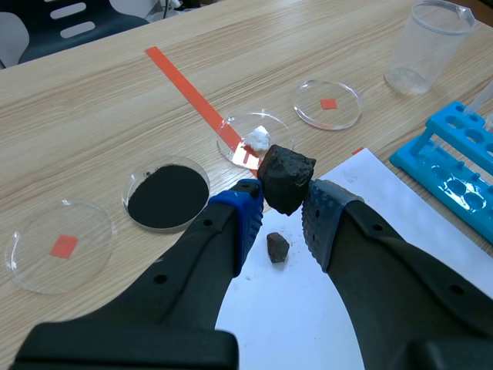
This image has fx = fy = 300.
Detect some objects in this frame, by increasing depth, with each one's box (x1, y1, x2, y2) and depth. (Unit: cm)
- white paper sheet: [216, 150, 493, 370], 25.3 cm
- clear petri dish: [5, 199, 116, 294], 27.5 cm
- black powder: [128, 165, 209, 229], 30.5 cm
- blue test tube rack: [390, 102, 493, 243], 31.6 cm
- white powder: [243, 126, 270, 151], 33.9 cm
- clear plastic beaker: [384, 0, 475, 94], 34.4 cm
- clear petri dish: [216, 109, 295, 170], 36.9 cm
- clear petri dish: [293, 80, 363, 130], 40.2 cm
- black chair: [0, 0, 148, 63], 87.3 cm

